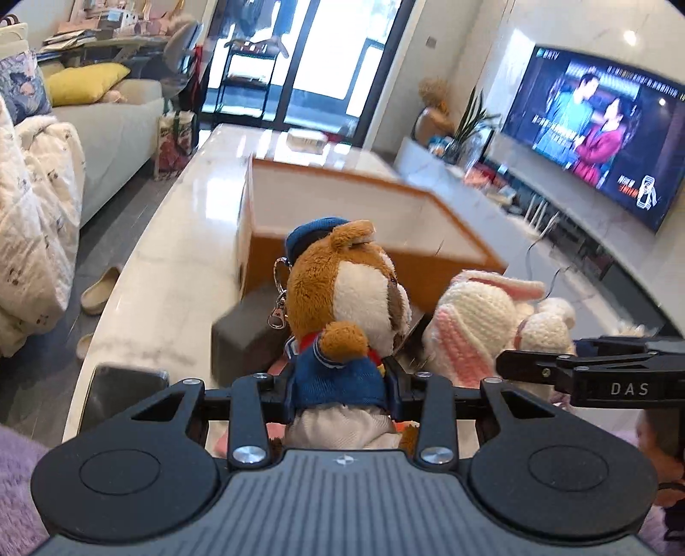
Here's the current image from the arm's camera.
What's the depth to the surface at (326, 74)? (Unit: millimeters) 2453 millimeters.
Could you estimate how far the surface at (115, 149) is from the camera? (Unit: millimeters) 827 millimeters.
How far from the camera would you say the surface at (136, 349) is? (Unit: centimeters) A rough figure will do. 25 centimeters.
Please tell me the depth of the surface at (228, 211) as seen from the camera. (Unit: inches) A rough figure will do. 19 inches.
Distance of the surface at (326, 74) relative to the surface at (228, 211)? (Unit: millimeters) 2650 millimeters.
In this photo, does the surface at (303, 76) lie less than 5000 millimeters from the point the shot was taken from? Yes.
